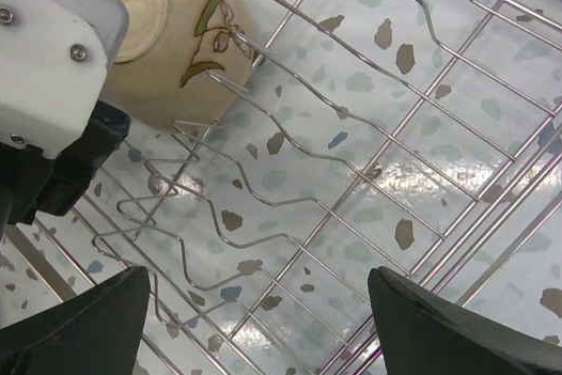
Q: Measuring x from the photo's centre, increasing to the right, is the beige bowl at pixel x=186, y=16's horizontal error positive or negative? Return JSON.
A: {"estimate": "negative"}
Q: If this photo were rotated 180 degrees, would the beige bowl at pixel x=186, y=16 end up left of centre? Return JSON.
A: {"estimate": "no"}
